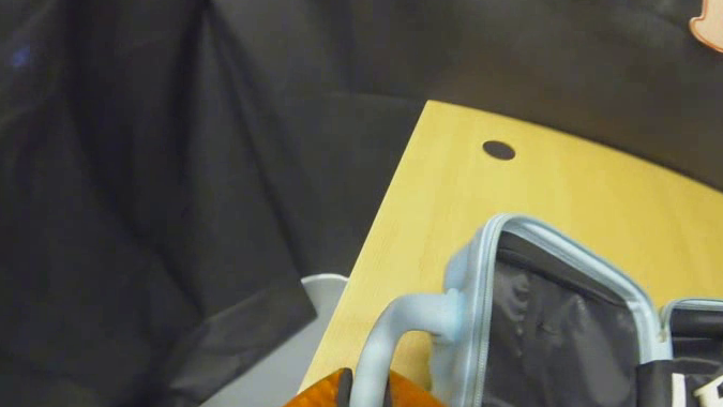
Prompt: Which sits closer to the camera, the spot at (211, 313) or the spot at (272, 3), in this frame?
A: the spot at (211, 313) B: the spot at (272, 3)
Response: B

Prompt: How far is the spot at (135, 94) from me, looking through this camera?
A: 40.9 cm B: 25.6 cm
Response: A

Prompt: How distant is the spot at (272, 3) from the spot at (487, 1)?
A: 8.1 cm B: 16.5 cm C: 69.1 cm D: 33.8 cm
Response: D

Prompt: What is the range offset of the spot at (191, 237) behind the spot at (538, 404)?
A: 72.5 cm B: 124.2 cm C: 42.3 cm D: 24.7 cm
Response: C

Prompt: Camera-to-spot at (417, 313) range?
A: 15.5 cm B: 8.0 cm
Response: A

